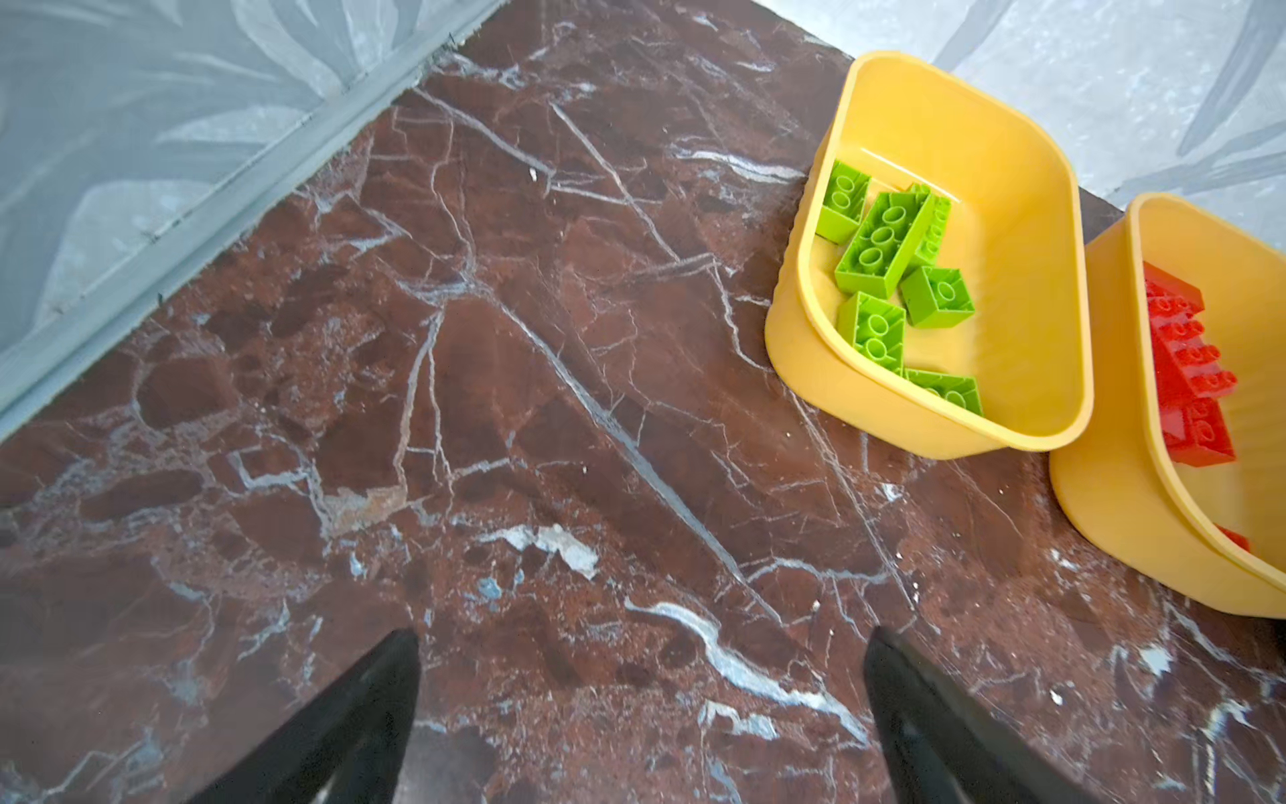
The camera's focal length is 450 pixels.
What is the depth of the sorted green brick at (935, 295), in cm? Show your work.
Real size ≈ 3.9 cm
Endpoints: (927, 267), (945, 327)
Apparent size = sqrt((945 - 927)^2 + (327 - 267)^2) = 63 px
Distance from the camera = focal length * real size / apparent size = 450 * 3.9 / 63 = 27.9 cm
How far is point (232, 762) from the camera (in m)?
0.164
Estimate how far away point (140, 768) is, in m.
0.159
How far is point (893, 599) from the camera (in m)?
0.237
